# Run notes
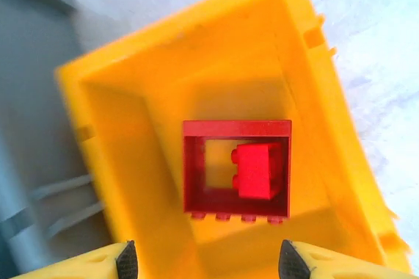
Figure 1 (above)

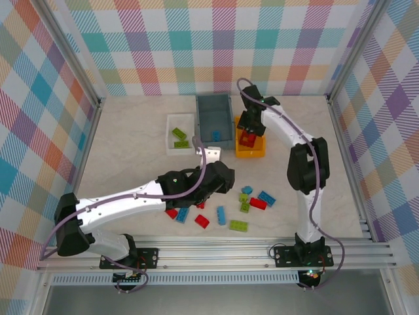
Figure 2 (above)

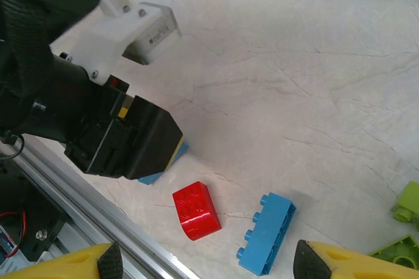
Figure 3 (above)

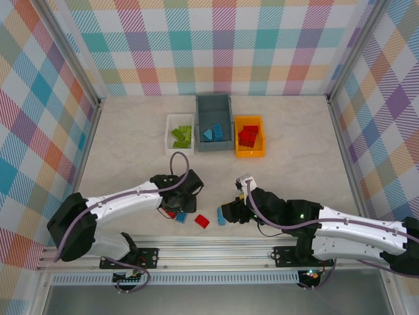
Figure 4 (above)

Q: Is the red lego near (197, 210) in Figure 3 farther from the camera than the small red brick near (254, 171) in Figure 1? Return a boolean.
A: true
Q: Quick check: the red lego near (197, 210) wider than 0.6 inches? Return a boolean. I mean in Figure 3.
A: true
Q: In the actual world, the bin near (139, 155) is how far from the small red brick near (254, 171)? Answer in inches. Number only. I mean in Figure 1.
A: 2.7
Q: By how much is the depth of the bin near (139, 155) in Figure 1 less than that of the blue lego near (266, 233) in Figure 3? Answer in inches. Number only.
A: 2.2
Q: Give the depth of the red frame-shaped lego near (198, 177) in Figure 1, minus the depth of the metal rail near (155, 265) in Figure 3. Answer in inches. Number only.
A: -3.7
